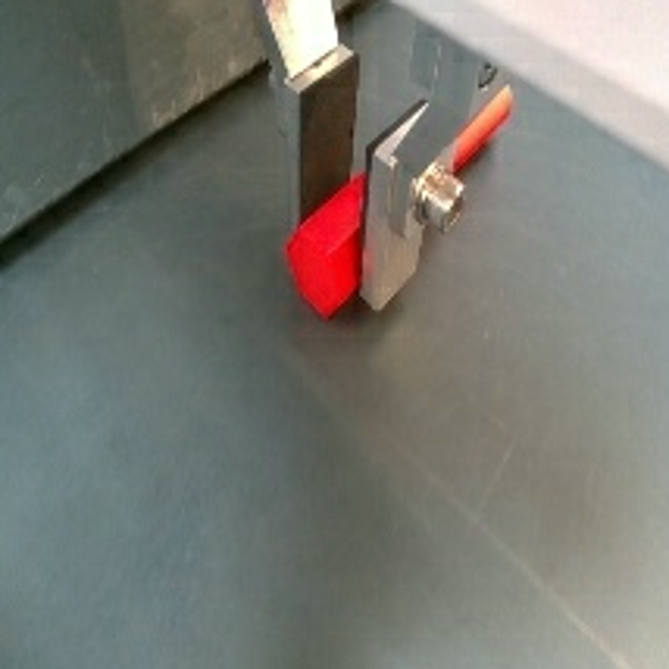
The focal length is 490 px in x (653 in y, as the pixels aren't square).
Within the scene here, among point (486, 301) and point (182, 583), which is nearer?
point (182, 583)

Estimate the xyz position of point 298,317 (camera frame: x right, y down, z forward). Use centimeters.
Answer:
(-1.1, -0.4, 14.8)

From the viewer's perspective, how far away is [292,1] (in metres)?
0.13

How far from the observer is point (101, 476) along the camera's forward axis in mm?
120

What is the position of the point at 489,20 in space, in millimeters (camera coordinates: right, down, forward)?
(21, -32, 66)

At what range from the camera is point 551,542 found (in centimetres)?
12.0

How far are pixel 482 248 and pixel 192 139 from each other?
11.1cm

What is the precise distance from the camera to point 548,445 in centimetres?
13.2

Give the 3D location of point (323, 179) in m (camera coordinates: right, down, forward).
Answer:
(-0.004, -0.038, 0.159)

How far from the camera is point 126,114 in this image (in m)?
0.17

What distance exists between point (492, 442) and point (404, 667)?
5.0 centimetres

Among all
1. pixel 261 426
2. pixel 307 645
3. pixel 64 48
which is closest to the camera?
pixel 307 645

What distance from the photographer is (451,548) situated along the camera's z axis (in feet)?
0.39

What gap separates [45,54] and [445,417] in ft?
0.48

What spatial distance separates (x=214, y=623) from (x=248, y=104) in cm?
14.8

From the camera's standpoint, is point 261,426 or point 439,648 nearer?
point 439,648

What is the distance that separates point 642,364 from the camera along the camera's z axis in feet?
0.48

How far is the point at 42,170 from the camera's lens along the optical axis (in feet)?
0.49

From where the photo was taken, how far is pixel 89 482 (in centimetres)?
11.9

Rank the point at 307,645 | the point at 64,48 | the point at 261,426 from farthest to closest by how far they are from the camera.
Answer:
the point at 64,48, the point at 261,426, the point at 307,645

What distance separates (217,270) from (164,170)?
44mm

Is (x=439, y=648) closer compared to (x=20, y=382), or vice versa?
(x=439, y=648)

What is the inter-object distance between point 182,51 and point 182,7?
1.2 centimetres
